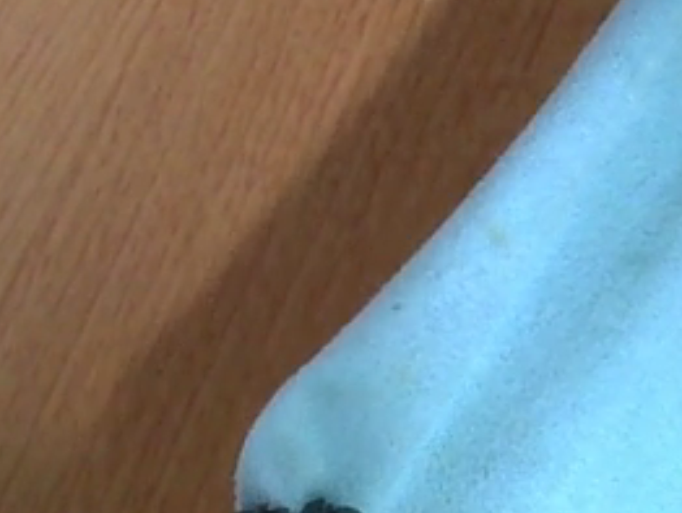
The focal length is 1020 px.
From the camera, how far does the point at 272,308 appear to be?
0.372 ft

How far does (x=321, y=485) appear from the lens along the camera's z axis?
10.1 cm

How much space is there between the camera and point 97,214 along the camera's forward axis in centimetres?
11.3

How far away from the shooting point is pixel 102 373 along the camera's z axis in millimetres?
111

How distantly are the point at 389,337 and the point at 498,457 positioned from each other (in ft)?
0.06

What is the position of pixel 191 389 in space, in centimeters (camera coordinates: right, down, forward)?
(-1.6, 1.4, 11.2)

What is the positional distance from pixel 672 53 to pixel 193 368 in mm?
63

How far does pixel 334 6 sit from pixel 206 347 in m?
0.04

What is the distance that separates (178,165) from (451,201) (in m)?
0.03

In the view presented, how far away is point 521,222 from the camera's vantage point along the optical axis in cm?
11.0

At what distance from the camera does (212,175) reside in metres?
0.12

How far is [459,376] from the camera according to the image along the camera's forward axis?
0.11 meters

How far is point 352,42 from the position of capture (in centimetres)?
11.8

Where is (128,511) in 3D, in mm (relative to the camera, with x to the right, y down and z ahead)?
(-23, 27, 109)

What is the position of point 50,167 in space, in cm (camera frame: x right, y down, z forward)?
(-3.3, -1.0, 11.3)

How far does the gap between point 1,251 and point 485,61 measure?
6.0 centimetres

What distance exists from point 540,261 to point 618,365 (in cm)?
1.4

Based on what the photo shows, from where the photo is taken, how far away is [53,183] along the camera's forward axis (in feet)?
0.37
